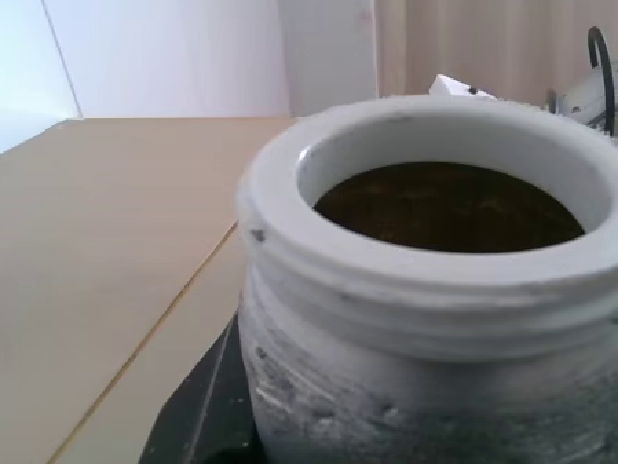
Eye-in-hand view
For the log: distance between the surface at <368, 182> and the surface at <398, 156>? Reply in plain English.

Measured in 3D, the distance from the surface at <368, 182> to the surface at <398, 156> is 0.5 cm.

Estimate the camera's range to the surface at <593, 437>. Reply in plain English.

The camera depth at the surface at <593, 437> is 5.4 cm.

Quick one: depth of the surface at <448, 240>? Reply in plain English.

The estimated depth of the surface at <448, 240> from the camera is 7.2 cm.

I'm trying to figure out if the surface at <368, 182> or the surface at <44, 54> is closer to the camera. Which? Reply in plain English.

In the comparison between the surface at <368, 182> and the surface at <44, 54>, the closer to the camera is the surface at <368, 182>.

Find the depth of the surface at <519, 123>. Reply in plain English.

The surface at <519, 123> has a depth from the camera of 6.1 cm.

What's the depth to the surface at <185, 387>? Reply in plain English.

The surface at <185, 387> sits 6.8 cm from the camera.

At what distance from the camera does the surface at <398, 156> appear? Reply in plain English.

From the lens, the surface at <398, 156> is about 6.7 cm away.

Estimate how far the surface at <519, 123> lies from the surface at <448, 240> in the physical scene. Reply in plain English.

The segment joining the surface at <448, 240> and the surface at <519, 123> has a length of 1.8 cm.

